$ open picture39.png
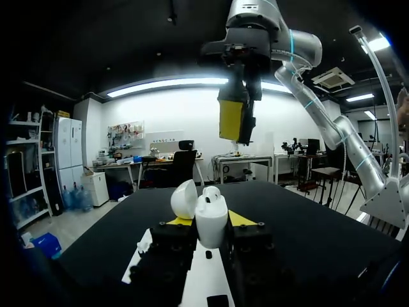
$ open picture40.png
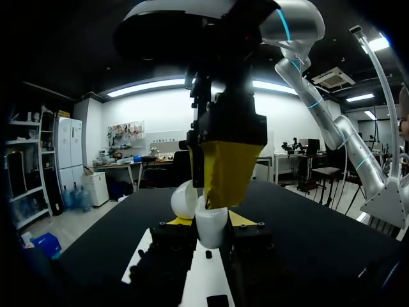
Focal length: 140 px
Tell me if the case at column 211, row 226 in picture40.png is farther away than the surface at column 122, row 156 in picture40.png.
No.

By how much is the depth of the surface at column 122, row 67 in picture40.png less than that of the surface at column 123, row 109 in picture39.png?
0.73 m.

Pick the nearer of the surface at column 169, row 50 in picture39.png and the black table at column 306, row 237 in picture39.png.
The black table at column 306, row 237 in picture39.png.

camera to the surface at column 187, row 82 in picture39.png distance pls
Approx. 2.54 m.

